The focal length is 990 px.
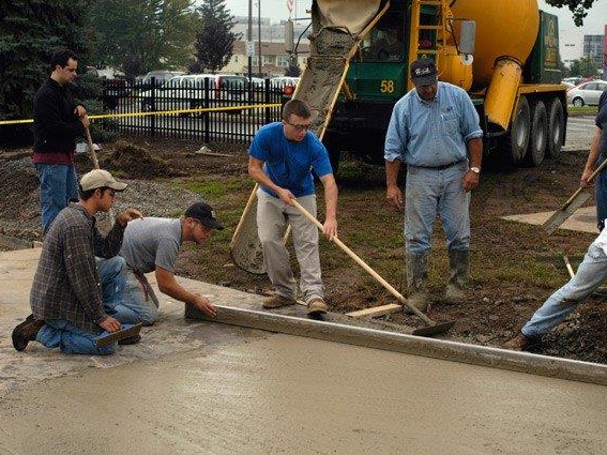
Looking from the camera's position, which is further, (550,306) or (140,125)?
(140,125)

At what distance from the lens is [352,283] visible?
8.49 m

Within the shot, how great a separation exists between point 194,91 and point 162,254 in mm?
17385

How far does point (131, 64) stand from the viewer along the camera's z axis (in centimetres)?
6603

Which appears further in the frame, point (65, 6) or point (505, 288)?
point (65, 6)

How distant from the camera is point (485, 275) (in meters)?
8.58

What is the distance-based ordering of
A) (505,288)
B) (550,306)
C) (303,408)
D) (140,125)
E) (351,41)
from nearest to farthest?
1. (303,408)
2. (550,306)
3. (505,288)
4. (351,41)
5. (140,125)

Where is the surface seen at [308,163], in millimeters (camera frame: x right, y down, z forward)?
(40, -480, 7434)

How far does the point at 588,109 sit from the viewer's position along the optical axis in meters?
42.1

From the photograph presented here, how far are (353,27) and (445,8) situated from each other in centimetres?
127

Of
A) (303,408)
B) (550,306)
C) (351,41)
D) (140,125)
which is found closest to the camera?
(303,408)

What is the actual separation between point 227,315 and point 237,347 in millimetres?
594

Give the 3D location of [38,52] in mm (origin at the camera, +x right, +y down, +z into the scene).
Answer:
(-5346, -3513, 19989)

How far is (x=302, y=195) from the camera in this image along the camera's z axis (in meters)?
7.55

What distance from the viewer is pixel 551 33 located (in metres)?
17.7

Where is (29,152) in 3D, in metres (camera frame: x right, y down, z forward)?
(-4.81, -1.32, 17.43)

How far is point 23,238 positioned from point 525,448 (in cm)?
746

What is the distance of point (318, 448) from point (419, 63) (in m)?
3.61

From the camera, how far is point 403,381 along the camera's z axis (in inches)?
224

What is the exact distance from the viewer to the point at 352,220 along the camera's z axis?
37.5ft

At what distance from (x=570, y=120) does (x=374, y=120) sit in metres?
23.2

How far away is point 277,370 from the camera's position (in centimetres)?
594

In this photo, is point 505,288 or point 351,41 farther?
point 351,41
